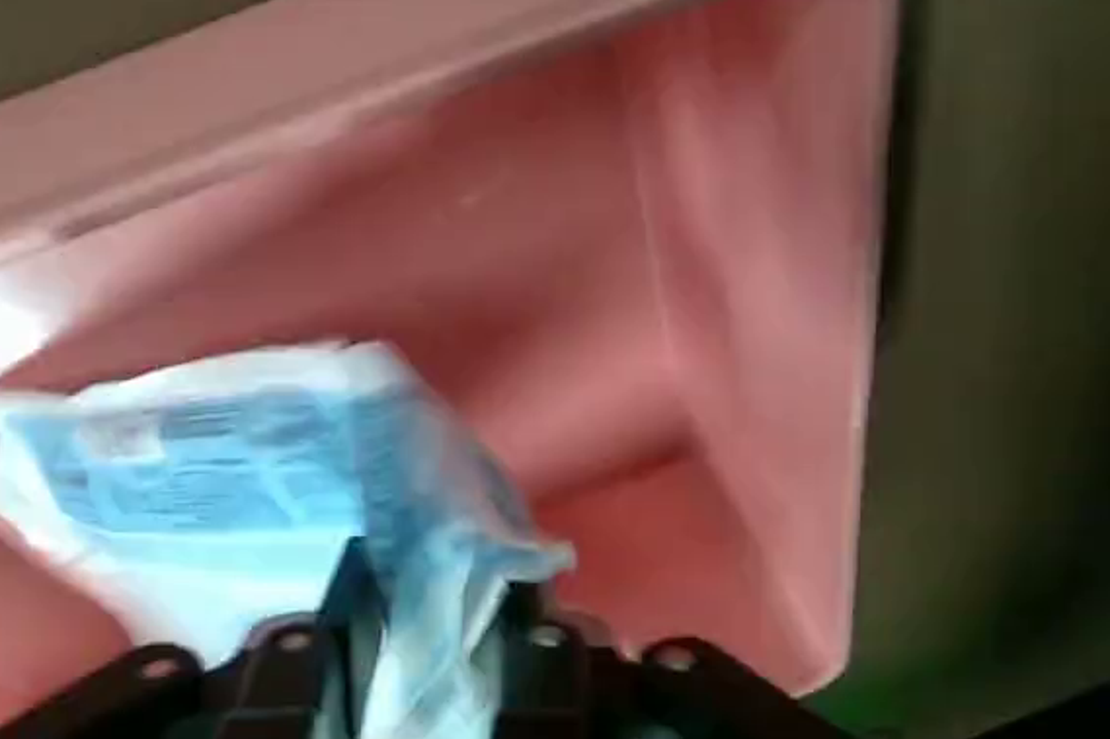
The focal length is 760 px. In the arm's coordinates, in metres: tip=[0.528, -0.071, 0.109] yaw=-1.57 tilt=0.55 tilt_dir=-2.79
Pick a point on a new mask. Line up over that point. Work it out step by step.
New mask: pixel (235, 488)
Where the gripper would land: (446, 569)
Error right in the image: about -0.048 m
Error up in the image: about -0.014 m (as if seen from straight overhead; perspective puts the point's pixel above the landing spot)
Image right, in the arm's axes = (cos(yaw), sin(yaw)) = (cos(-1.57), sin(-1.57)) = (0.001, -1.000)
Image up, in the arm's axes = (-sin(yaw), cos(yaw)) = (1.000, 0.001)
Move = error right * image right + error up * image up = -0.048 * (0.001, -1.000) + (-0.014) * (1.000, 0.001) = (-0.014, 0.048) m
New position = tip + move = (0.528, -0.071) + (-0.014, 0.048) = (0.514, -0.023) m
Length of the move = sqrt((-0.014)^2 + 0.048^2) = 0.050 m
Lined up before the move (within 0.02 m)? 0.050 >= 0.02, so no
